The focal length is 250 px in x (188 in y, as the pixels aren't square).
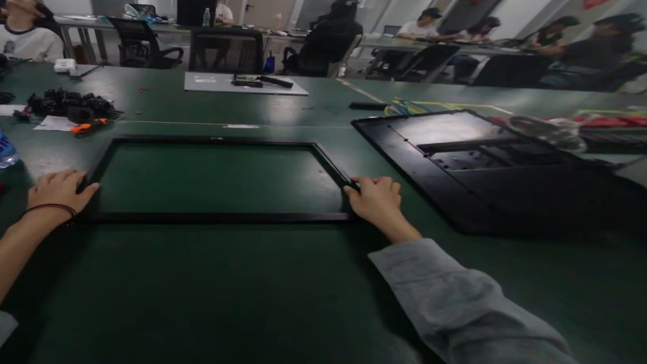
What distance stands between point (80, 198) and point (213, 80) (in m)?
0.85

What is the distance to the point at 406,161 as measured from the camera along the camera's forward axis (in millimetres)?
686

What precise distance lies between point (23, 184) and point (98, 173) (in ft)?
0.45

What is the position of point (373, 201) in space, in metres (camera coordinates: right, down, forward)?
(0.062, 0.034, 0.438)

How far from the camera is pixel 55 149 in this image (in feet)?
1.10

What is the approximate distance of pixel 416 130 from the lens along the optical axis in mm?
819

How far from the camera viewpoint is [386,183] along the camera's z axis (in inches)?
20.09

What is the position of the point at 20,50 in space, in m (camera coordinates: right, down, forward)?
(-1.674, -1.028, 0.781)

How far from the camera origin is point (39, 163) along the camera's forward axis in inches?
11.63

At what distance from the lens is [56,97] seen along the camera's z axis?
1.334 ft

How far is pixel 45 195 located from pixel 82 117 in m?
0.33

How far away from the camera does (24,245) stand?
17.0 centimetres

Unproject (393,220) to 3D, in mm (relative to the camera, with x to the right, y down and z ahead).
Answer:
(80, 65, 417)

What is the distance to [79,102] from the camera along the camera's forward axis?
43.5cm

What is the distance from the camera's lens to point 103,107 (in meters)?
0.46

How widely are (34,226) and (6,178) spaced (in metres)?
0.23

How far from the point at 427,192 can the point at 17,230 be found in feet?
2.11
